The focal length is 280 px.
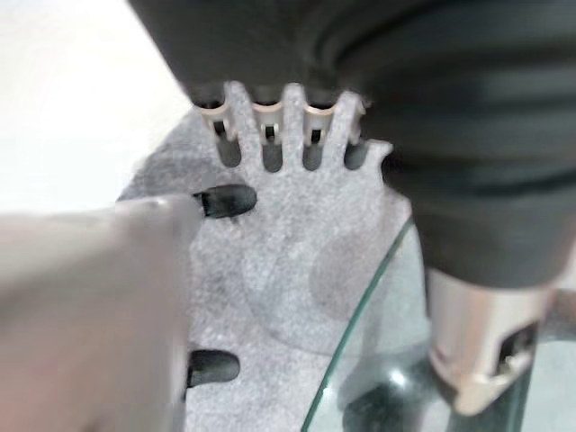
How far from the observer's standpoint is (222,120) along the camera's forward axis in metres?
0.119

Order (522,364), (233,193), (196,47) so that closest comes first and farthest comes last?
1. (196,47)
2. (522,364)
3. (233,193)

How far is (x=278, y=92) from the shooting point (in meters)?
0.090

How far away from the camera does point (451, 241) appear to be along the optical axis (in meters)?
0.057

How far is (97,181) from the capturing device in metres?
0.600

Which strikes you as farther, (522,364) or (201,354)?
(201,354)

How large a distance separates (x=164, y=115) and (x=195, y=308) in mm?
430

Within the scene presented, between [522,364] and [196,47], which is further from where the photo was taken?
[522,364]

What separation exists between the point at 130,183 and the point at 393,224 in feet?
2.056

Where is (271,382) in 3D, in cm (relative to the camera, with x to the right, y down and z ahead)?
(-5.7, 37.4, 70.6)

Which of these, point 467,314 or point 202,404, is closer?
point 467,314

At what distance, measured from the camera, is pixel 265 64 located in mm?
65

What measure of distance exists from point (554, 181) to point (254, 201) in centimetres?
63.0

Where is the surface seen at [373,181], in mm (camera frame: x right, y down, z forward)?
(200, -128, 714)

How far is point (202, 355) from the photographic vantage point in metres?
0.640

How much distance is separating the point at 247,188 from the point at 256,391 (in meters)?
0.495

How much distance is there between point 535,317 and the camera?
7.5cm

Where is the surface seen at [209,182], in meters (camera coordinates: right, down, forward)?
(-0.191, -0.112, 0.635)

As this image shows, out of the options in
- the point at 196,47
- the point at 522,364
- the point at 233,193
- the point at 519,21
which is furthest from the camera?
the point at 233,193

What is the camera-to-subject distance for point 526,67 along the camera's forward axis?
3.2 centimetres

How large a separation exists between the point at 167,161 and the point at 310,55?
636 mm

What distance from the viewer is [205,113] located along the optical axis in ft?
0.363

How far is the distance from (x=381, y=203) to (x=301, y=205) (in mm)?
208
